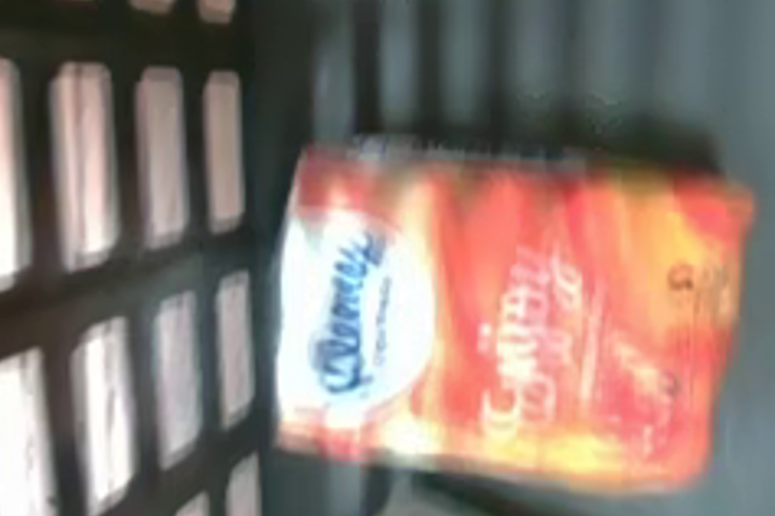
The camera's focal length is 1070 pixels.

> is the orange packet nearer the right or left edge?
Right.
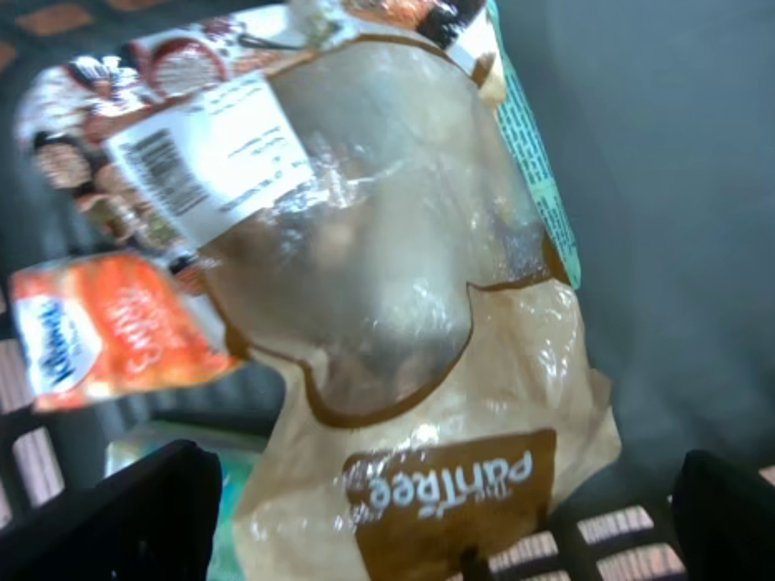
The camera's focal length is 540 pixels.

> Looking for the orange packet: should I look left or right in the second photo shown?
Left.
